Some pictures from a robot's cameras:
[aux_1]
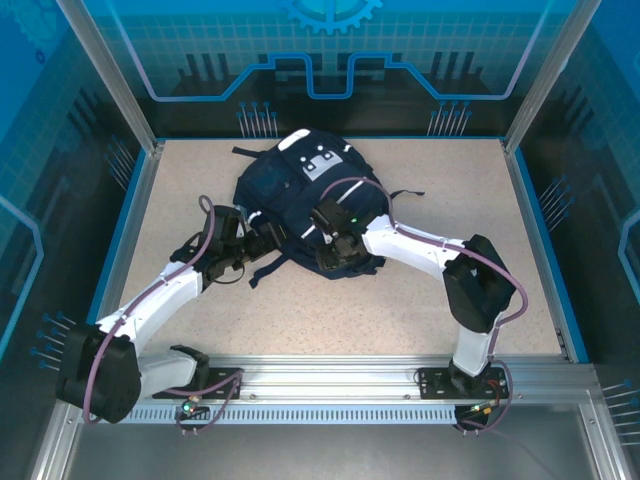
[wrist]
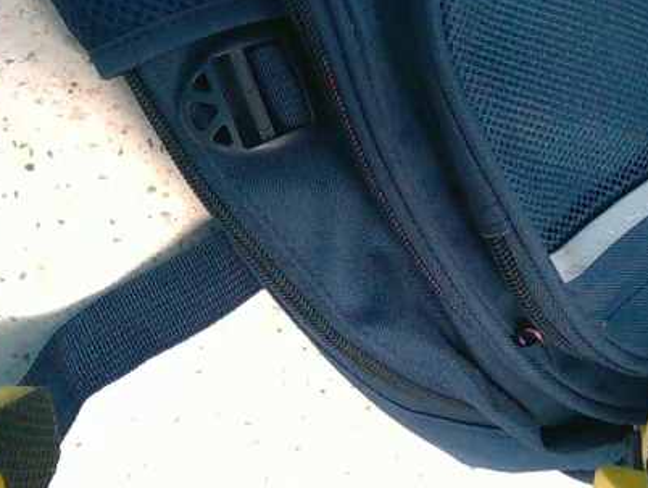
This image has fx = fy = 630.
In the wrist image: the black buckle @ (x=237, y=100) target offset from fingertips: left: 3 centimeters, up: 2 centimeters, forward: 8 centimeters
